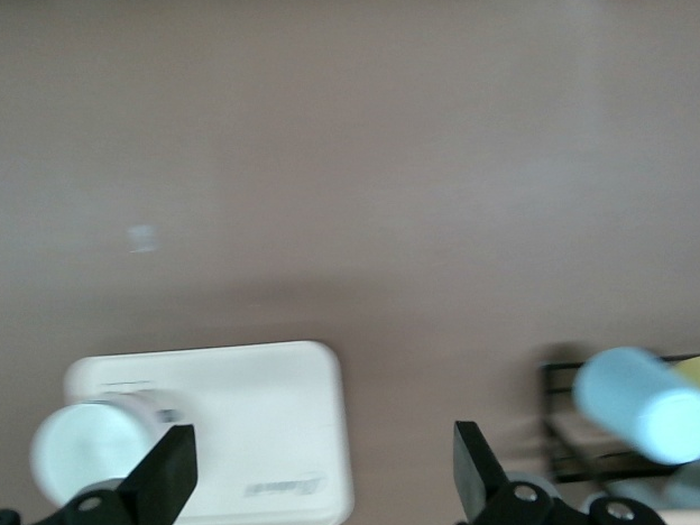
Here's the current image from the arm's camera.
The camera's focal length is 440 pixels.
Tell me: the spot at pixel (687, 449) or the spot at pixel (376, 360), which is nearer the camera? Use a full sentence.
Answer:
Looking at the spot at pixel (687, 449) and the spot at pixel (376, 360), what sits nearer the lens is the spot at pixel (687, 449).
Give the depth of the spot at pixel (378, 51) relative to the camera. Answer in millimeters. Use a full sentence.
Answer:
The spot at pixel (378, 51) lies at roughly 459 mm from the camera.
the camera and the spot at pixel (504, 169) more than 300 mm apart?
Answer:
yes
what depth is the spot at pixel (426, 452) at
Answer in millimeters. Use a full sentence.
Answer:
The range from the camera to the spot at pixel (426, 452) is 486 mm.
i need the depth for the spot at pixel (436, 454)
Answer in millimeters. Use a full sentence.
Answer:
The distance from the camera to the spot at pixel (436, 454) is 485 mm.
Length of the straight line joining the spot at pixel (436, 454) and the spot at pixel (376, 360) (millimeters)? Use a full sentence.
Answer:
The estimated distance from the spot at pixel (376, 360) to the spot at pixel (436, 454) is 128 mm.
